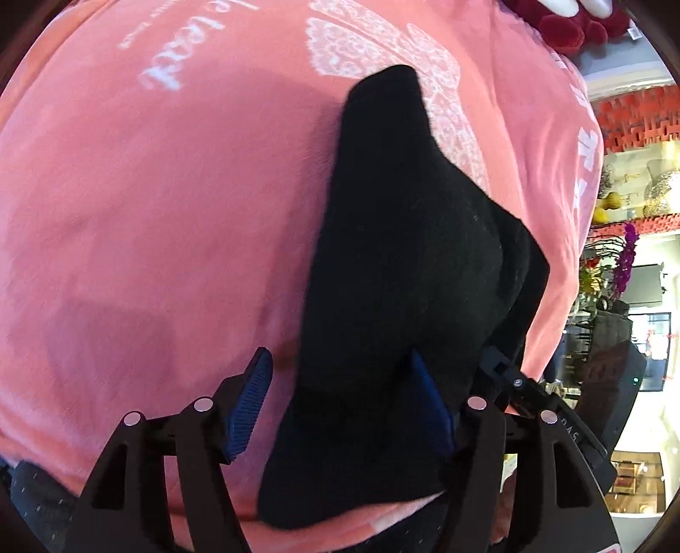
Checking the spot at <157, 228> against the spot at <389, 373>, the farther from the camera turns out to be the spot at <389, 373>.
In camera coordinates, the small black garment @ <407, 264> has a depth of 118 millimetres.
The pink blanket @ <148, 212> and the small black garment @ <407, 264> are 123 millimetres apart.
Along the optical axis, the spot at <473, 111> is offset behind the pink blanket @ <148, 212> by 156 millimetres.
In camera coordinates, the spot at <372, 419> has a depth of 126 millimetres.
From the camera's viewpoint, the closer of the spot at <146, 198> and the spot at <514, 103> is the spot at <146, 198>.
